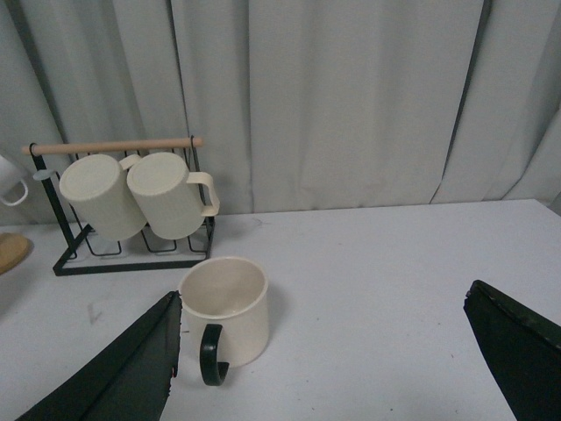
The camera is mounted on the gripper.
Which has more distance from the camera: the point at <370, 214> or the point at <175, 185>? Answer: the point at <370, 214>
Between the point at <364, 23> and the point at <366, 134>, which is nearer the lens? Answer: the point at <364, 23>
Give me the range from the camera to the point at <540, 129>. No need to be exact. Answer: 572mm
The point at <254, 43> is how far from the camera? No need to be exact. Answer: 464mm
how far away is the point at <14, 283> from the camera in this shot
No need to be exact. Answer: 503mm
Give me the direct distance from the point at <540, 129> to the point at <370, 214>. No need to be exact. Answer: 308mm
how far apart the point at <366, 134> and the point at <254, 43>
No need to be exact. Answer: 221mm
